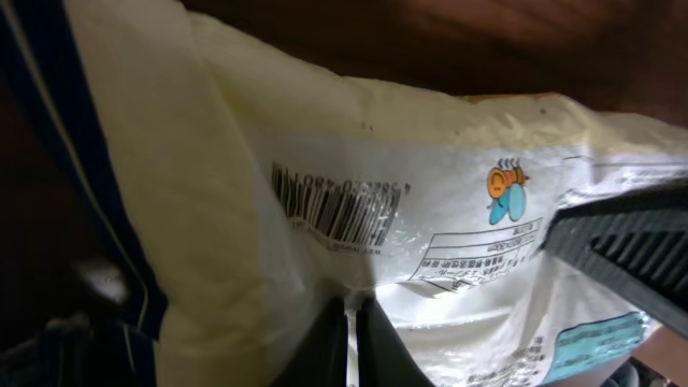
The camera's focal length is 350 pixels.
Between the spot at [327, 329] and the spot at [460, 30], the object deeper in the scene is the spot at [460, 30].
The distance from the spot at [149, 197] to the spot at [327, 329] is 0.05 meters.
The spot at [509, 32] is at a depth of 0.12 meters.
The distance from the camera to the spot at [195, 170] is 0.07 meters.
